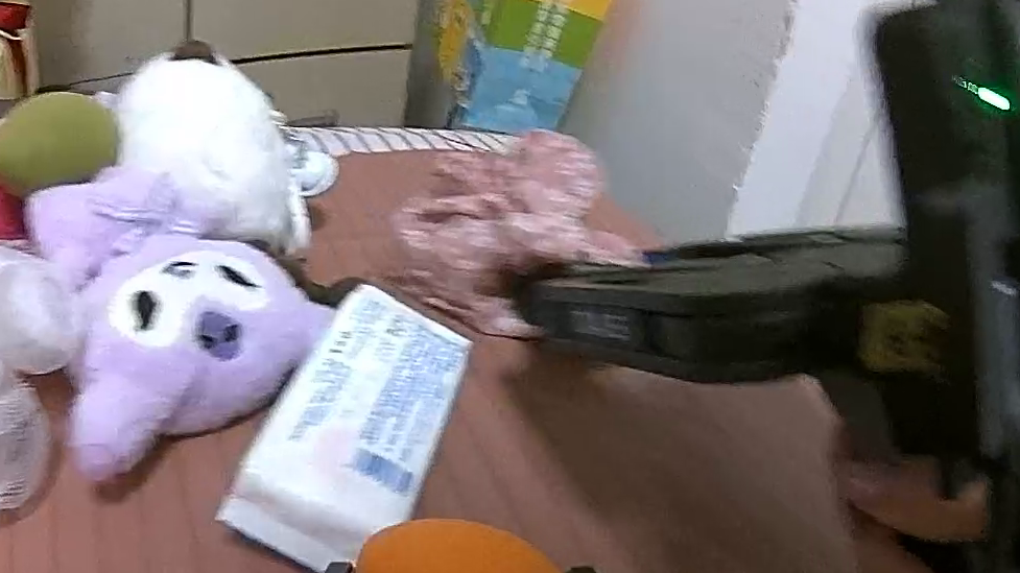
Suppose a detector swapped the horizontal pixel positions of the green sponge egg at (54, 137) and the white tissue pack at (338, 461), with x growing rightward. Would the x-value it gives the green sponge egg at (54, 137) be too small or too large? Too large
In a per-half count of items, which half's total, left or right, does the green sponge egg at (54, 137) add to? Left
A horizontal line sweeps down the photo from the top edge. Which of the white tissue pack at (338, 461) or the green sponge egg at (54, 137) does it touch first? The green sponge egg
